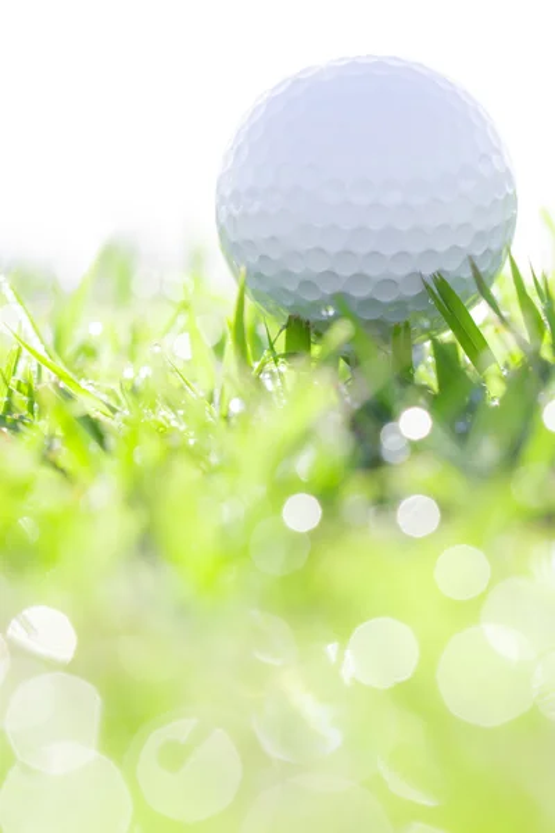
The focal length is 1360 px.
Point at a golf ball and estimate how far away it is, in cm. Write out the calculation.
Position in the image: (364, 193)
Edge pixels: (217, 215), (511, 171)
Size in the image = sqrt((511 - 217)^2 + (215 - 171)^2) = 297 px
Real size: about 4.4 cm
Depth = focal length * real size / size in the image = 1360 * 4.4 / 297 = 20.1 cm
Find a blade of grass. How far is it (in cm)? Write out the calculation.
Position in the image: (68, 381)
Edge pixels: (9, 328), (113, 415)
Size in the image = sqrt((113 - 9)^2 + (415 - 328)^2) = 136 px
Real size: about 1.6 cm
Depth = focal length * real size / size in the image = 1360 * 1.6 / 136 = 16.0 cm
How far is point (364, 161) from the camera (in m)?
0.20
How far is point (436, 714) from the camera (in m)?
0.11
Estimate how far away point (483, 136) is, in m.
0.21
